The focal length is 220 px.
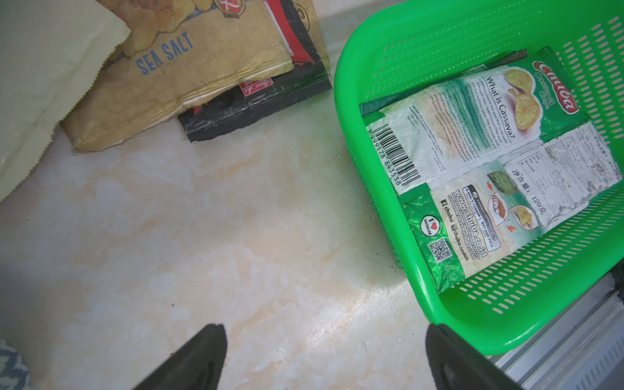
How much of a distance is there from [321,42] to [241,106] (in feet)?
0.375

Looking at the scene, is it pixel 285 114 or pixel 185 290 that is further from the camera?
pixel 285 114

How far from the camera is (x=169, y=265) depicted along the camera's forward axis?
20.6 centimetres

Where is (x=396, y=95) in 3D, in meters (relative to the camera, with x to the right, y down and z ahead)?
(0.084, -0.113, 0.237)

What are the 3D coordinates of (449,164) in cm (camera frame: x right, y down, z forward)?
(12.9, -3.9, 21.6)

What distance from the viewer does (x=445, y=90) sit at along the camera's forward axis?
9.28 inches

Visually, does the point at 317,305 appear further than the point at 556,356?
No

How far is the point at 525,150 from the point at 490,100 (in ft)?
0.208

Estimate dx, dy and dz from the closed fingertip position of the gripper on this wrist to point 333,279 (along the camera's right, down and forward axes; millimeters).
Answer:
(15, 25, 144)

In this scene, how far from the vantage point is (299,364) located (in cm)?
22.7

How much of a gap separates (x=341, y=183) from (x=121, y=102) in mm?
214

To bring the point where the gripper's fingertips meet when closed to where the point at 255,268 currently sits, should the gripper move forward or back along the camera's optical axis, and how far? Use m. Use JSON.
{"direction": "forward", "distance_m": 0.128}

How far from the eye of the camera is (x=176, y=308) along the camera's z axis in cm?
20.5

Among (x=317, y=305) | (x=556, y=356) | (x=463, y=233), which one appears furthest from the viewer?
(x=556, y=356)

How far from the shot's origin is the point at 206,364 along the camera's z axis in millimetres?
81

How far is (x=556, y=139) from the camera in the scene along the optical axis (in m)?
0.244

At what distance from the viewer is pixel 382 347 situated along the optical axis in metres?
0.247

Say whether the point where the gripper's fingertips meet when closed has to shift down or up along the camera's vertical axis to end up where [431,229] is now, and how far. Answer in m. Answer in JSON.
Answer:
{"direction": "up", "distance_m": 0.029}

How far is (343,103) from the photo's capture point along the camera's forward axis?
154mm

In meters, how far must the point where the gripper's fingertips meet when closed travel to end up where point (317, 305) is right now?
0.147

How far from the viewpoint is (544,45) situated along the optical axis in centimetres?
28.1

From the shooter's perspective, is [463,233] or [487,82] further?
[487,82]

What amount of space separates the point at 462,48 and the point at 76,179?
0.389 m

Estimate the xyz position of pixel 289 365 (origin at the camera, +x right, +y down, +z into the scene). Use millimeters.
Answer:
(-31, 153, 225)

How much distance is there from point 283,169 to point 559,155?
0.304 meters

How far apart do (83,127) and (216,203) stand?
12.0 cm

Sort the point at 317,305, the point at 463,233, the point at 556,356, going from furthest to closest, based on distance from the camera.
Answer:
the point at 556,356 > the point at 317,305 > the point at 463,233
